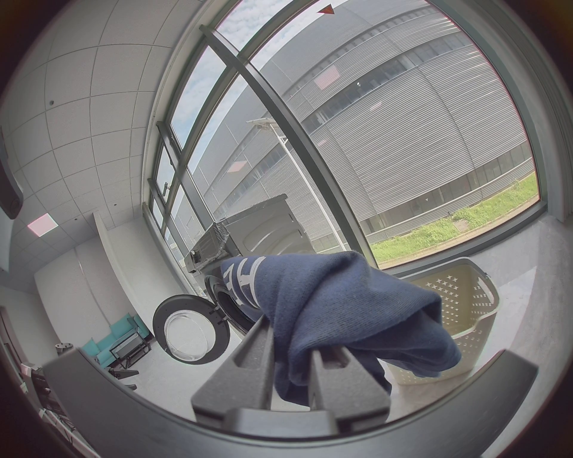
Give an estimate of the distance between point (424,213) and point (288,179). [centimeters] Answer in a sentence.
In the real scene, point (424,213) and point (288,179) are separated by 94.0 centimeters, point to point.

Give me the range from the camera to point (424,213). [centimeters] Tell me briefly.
Point (424,213) has a depth from the camera of 73.7 centimeters.

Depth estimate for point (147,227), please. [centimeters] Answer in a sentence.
From the look of it, point (147,227) is 340.1 centimeters from the camera.

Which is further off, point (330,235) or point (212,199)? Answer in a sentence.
Given point (330,235) and point (212,199), the farther one from the lens is point (212,199).

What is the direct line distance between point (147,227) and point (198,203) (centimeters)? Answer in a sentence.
The actual distance between point (147,227) and point (198,203) is close to 322.7 centimeters.

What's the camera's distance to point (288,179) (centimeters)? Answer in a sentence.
The distance from the camera to point (288,179) comes out to 113.0 centimeters.

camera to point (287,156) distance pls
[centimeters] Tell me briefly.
Point (287,156) lies at roughly 105.9 centimeters from the camera.

